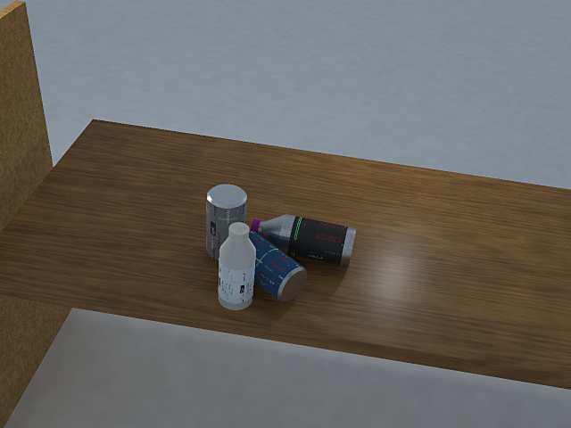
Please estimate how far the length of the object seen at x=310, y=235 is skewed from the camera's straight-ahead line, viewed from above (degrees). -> 82°.
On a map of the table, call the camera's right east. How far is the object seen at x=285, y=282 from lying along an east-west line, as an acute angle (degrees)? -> 45°.
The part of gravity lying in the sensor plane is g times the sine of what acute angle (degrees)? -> 53°.
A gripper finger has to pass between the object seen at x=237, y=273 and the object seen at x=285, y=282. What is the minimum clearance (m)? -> 0.006 meters.
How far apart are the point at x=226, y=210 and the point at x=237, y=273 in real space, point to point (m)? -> 0.117 meters.
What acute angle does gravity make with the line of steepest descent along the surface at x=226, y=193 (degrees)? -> 90°.
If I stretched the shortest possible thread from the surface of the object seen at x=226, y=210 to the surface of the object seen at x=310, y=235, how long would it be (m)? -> 0.011 meters.
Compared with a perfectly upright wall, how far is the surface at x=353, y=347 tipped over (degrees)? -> 1°.
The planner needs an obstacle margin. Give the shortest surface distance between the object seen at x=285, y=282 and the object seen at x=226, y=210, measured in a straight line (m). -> 0.009 meters.
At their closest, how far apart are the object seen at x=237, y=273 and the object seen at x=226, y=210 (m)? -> 0.056 meters.
